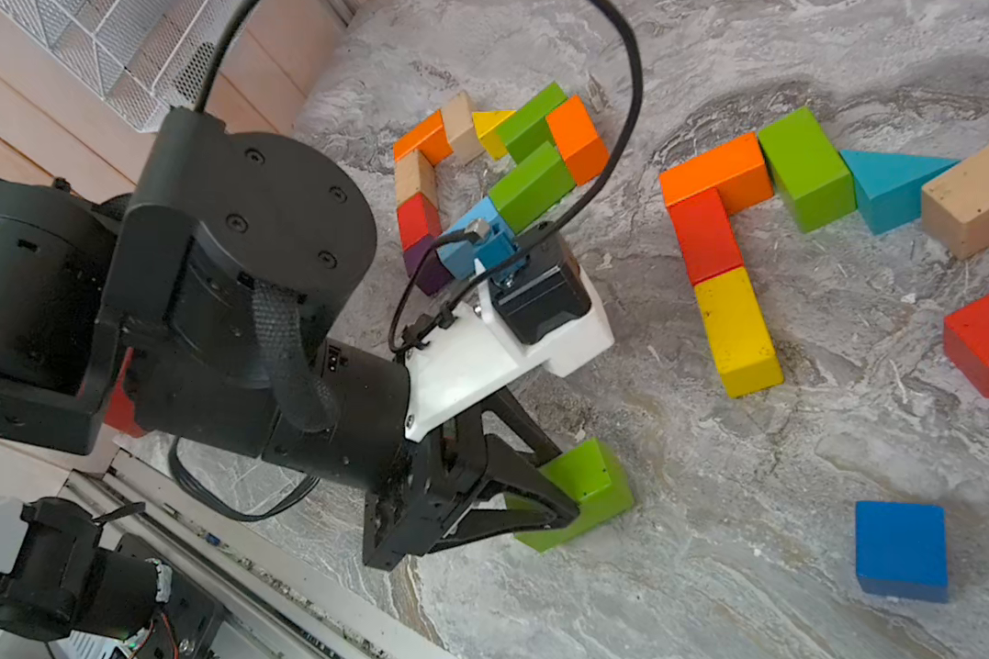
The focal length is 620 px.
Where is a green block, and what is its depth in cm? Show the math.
Position in the image: (814, 181)
Edge pixels: (782, 118), (833, 220)
Span in pixels = √((833 - 782)² + (220 - 118)²) = 114 px
Actual span ≈ 6.6 cm
Depth = focal length · actual span / span in pixels = 620 · 6.6 / 114 = 35.9 cm
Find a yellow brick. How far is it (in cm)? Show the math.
Position in the image: (746, 361)
Edge pixels: (717, 275), (756, 390)
Span in pixels = √((756 - 717)² + (390 - 275)²) = 121 px
Actual span ≈ 6.4 cm
Depth = focal length · actual span / span in pixels = 620 · 6.4 / 121 = 32.8 cm
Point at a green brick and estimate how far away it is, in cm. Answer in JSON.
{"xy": [525, 131], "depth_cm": 50.7}
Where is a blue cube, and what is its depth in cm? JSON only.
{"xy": [899, 533], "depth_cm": 25.0}
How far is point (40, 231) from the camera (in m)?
0.21
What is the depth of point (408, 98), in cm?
70.9
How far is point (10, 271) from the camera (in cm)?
19.5
